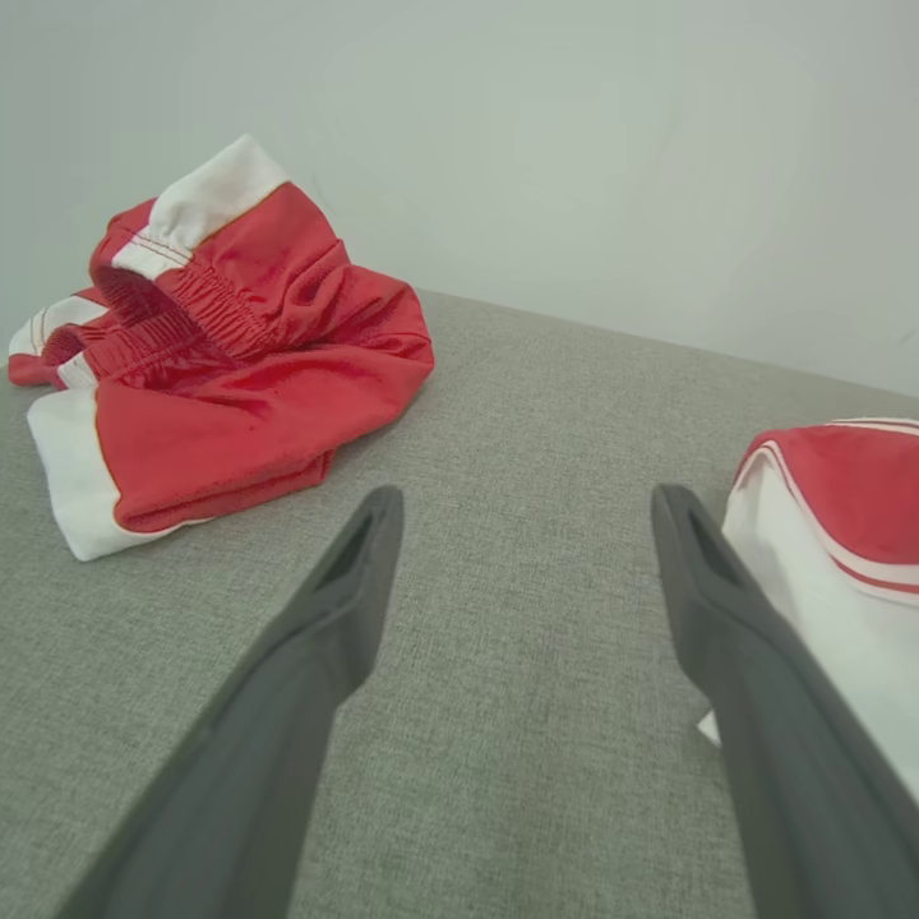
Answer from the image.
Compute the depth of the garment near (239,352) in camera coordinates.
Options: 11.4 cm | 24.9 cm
24.9 cm
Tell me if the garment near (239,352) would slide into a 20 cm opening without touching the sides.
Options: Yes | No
Yes
